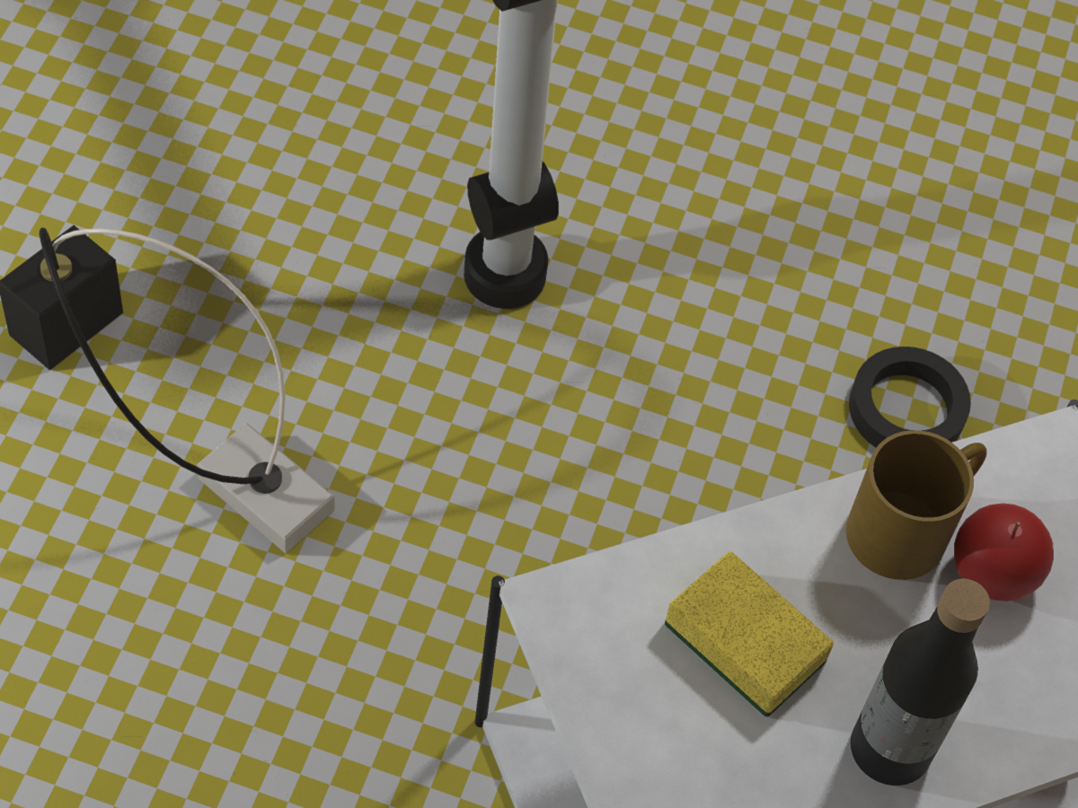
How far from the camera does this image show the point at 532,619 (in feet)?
5.41

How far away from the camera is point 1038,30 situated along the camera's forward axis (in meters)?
2.35

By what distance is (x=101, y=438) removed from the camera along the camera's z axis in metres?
2.00

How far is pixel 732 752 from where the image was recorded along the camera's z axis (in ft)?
5.26

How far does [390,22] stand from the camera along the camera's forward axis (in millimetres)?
2285

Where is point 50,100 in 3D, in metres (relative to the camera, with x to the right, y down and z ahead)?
(-0.481, -0.299, 2.198)

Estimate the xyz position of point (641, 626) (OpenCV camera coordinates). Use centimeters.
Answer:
(7.6, 16.4, 165.2)

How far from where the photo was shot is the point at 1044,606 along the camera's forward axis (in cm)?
168.6

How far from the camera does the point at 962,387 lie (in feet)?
6.78

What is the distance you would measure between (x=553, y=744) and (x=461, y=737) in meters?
0.08

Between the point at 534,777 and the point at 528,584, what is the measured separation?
0.24 metres

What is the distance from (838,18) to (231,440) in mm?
814

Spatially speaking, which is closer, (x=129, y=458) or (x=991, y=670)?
(x=991, y=670)

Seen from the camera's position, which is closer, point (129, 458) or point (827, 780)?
point (827, 780)

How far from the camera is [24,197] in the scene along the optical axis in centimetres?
213.2

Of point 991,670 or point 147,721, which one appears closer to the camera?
point 991,670

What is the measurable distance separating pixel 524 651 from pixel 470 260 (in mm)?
548
